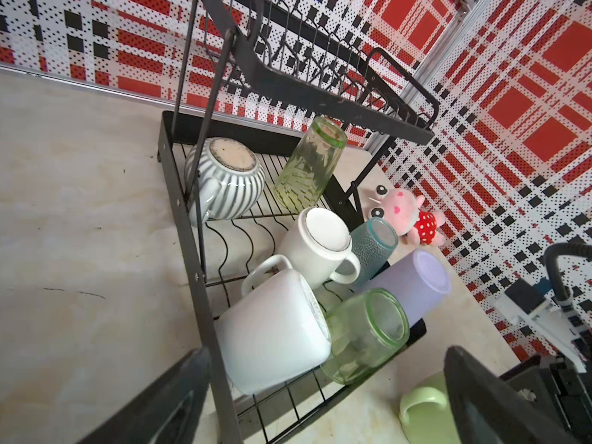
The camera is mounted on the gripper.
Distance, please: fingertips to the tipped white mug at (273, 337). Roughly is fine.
approximately 0.13 metres

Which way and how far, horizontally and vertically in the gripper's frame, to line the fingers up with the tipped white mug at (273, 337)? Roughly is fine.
0.04 metres to the left; 0.09 metres down

